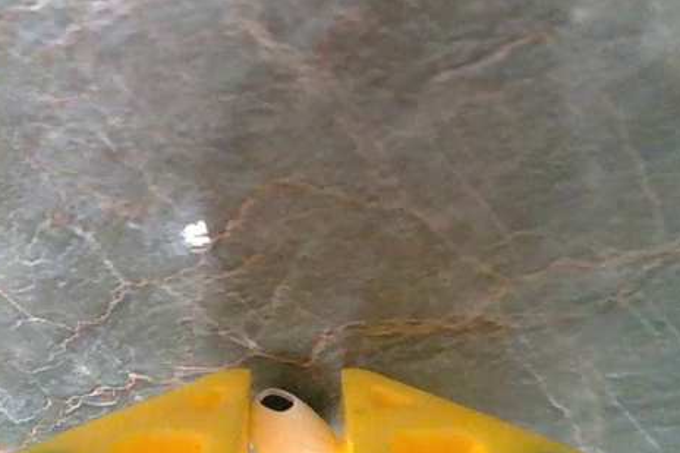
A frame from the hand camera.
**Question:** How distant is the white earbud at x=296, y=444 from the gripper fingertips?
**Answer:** About 8 mm from the white earbud at x=296, y=444.

